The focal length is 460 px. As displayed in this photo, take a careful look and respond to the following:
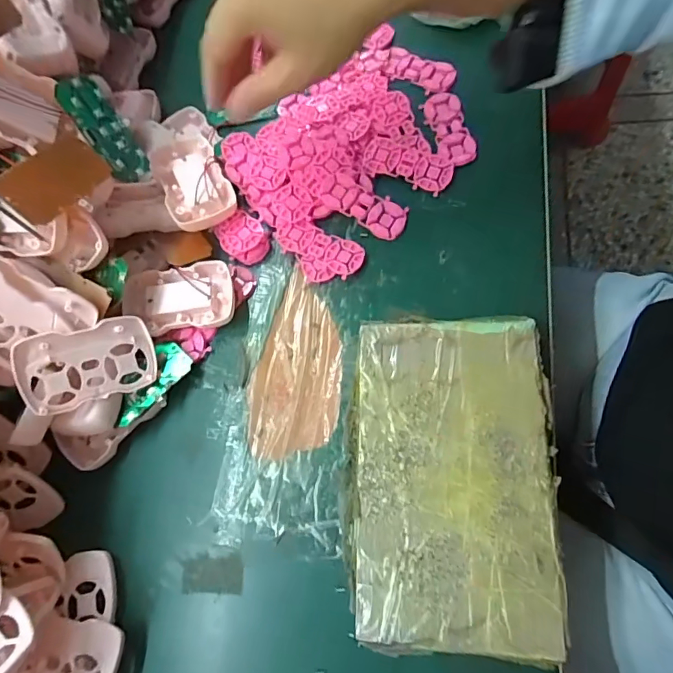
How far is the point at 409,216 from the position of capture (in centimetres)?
38.1

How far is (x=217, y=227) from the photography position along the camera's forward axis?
1.288 feet

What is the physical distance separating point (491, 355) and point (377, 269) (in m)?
0.115

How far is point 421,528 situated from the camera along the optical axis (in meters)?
0.281

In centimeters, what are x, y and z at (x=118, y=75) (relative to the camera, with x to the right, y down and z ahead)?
(-22.3, -26.5, 47.3)

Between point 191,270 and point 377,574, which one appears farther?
point 191,270

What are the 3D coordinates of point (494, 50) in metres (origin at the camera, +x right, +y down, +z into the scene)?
(0.098, -0.177, 0.294)

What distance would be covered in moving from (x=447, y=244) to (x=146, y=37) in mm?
389

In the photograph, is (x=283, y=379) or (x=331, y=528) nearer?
(x=331, y=528)

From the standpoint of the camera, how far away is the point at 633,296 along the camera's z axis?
44.9 cm

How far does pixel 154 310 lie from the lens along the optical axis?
0.367 meters

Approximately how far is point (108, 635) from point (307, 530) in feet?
0.496

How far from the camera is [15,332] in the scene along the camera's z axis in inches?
12.18

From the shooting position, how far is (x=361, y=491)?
0.966 feet

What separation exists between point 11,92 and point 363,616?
401mm

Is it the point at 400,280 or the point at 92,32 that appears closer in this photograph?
the point at 400,280

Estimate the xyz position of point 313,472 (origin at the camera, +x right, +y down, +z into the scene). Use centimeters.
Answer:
(-1.7, 9.9, 32.7)

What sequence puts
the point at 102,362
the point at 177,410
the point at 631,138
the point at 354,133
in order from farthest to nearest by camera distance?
1. the point at 631,138
2. the point at 354,133
3. the point at 177,410
4. the point at 102,362

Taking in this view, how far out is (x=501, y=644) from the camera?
25.3cm

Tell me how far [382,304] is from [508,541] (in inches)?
7.26

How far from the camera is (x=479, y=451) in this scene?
0.291 meters

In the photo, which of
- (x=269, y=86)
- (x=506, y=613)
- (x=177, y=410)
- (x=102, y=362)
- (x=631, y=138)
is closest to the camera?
(x=506, y=613)

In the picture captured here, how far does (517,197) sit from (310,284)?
0.184 meters
